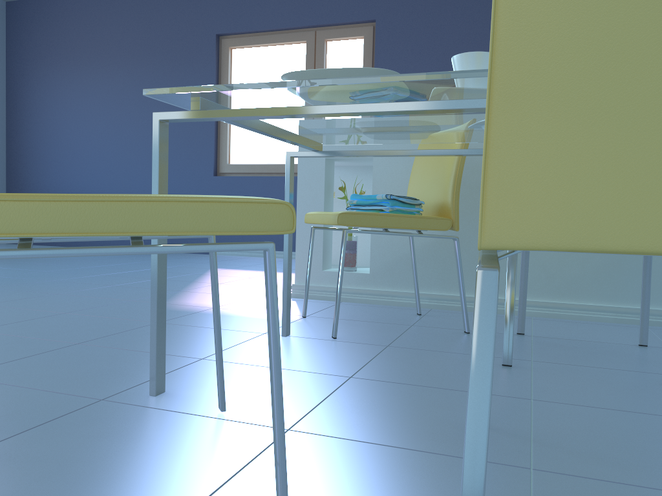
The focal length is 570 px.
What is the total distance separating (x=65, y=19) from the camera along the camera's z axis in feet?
18.6

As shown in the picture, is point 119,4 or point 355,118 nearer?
point 355,118

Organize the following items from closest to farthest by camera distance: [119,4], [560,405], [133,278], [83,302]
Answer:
[560,405], [83,302], [133,278], [119,4]

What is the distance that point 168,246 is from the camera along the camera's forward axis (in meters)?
0.63

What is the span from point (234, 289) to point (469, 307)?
1140 millimetres

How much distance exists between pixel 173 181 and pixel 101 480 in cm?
479

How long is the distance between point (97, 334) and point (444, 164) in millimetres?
1215

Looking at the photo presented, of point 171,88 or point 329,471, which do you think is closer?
point 329,471

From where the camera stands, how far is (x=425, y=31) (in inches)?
177

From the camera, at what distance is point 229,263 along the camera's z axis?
4.35m

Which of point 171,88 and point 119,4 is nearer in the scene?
point 171,88

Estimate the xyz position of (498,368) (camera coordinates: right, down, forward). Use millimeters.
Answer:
(413, 298, 1418)

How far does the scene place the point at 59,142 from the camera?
575 centimetres

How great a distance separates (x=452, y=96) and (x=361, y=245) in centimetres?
184

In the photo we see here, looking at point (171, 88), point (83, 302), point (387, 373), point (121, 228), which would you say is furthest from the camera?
point (83, 302)

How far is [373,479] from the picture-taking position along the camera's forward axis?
793mm

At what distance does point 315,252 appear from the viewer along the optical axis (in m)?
2.53

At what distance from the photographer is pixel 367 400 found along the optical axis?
1141 mm

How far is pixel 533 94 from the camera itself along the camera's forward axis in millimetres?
569

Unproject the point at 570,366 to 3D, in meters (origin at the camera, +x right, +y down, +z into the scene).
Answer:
(0.61, 0.30, 1.46)

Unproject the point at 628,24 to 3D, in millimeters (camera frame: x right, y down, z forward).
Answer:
(272, -204, 524)

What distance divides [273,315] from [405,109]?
44 cm

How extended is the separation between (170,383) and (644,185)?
3.24 ft
